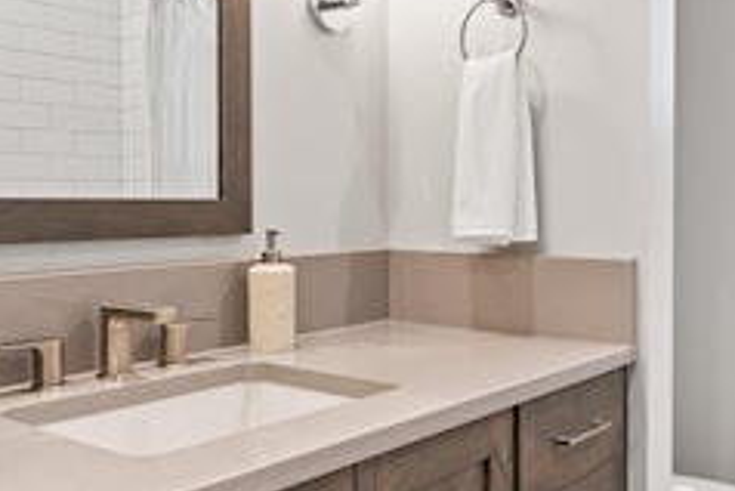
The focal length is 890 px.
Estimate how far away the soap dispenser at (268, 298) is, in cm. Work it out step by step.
Edge pixels: (271, 229), (271, 353)
Real size ≈ 22.6 cm
Apparent size = 353 − 229 = 124 px
Distance from the camera = focal length × real size ÷ apparent size = 890 × 22.6 ÷ 124 = 162.2 cm
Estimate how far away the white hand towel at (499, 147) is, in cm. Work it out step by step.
Edge pixels: (496, 53), (496, 246)
Real size ≈ 37.7 cm
Apparent size = 246 − 53 = 193 px
Distance from the camera = focal length × real size ÷ apparent size = 890 × 37.7 ÷ 193 = 173.8 cm
